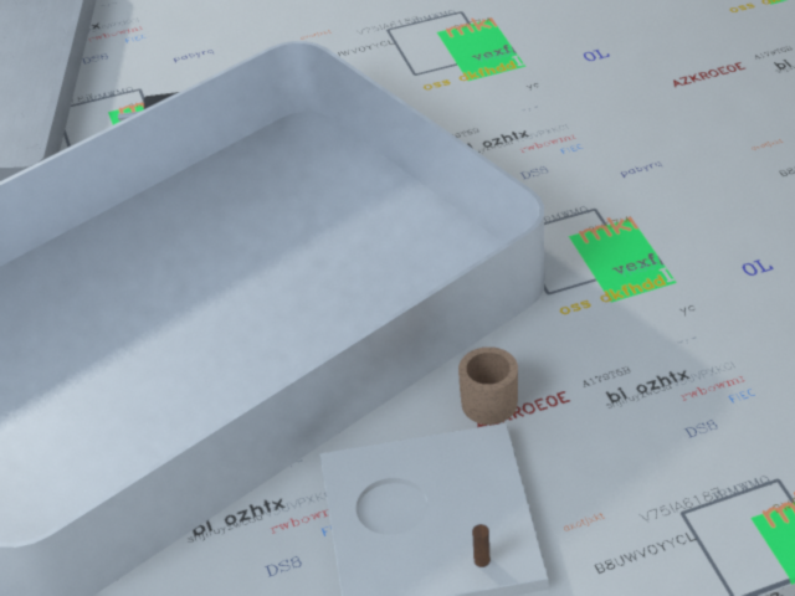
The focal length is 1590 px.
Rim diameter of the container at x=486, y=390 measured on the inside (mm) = 22
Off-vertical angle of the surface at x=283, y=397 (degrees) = 1
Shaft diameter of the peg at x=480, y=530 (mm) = 8
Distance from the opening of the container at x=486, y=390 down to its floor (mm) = 24
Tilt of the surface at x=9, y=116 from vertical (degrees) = 90
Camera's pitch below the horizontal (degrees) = 44
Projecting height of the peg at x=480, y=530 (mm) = 23
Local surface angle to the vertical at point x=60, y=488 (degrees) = 90
